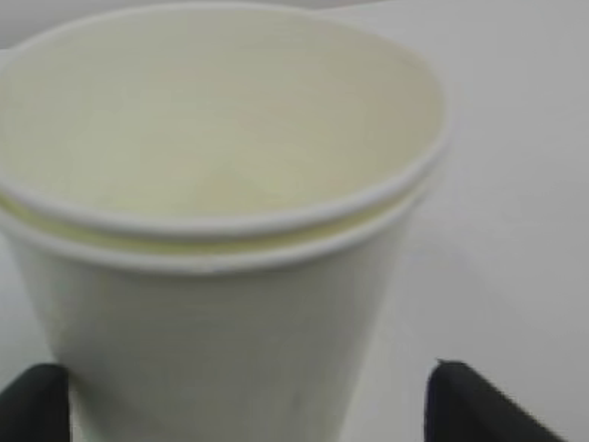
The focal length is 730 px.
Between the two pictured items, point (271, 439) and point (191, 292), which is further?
point (271, 439)

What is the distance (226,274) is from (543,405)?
0.118m

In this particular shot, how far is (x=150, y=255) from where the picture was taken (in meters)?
0.087

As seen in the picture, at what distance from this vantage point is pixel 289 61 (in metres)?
0.139

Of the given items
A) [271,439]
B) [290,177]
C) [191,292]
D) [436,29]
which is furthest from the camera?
[436,29]

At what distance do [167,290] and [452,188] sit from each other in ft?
0.584

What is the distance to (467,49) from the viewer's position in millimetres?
346

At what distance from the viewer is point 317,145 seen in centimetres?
13.9

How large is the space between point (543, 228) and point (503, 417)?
0.480 ft

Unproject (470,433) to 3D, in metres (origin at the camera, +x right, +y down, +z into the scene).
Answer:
(0.023, 0.028, 0.100)

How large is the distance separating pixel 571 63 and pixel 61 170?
0.276m

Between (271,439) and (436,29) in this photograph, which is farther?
(436,29)

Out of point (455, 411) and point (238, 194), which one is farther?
point (238, 194)

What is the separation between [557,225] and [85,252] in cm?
18.4

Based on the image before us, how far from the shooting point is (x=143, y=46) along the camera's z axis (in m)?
0.133

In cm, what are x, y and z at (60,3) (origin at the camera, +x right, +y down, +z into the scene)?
(-11.5, -10.7, 35.3)

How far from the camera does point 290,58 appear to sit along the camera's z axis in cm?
13.9

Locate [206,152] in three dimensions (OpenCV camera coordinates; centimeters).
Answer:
(-1.8, -1.4, 14.8)

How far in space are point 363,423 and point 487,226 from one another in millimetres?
89

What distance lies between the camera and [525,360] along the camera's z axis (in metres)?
0.189

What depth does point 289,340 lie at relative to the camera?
0.335 feet

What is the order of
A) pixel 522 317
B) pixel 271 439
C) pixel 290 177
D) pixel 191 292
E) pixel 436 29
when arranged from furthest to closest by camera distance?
pixel 436 29 > pixel 522 317 > pixel 290 177 > pixel 271 439 > pixel 191 292

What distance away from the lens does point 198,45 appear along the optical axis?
137 millimetres
